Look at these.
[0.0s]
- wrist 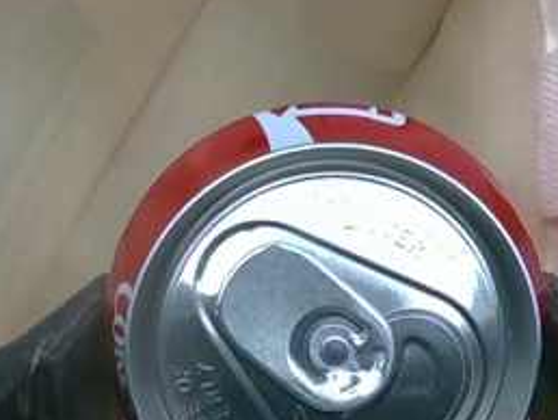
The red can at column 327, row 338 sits 4.3 inches from the camera.
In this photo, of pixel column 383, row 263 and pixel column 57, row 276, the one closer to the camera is pixel column 383, row 263.
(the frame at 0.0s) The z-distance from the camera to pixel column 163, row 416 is 4.4 inches.
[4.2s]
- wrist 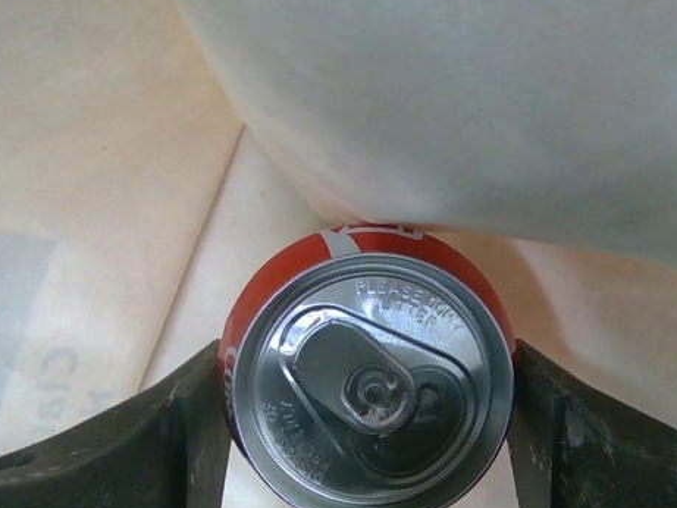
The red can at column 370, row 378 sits 4.3 inches from the camera.
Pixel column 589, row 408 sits 3.7 inches from the camera.
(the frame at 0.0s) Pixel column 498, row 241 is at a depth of 4.3 inches.
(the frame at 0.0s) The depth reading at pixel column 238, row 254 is 4.3 inches.
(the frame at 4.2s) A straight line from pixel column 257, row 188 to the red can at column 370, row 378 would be 5.1 inches long.
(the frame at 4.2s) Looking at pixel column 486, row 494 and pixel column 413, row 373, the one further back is pixel column 486, row 494.
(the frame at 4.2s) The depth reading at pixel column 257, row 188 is 8.8 inches.
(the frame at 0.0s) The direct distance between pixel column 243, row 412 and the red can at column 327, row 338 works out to 0.6 inches.
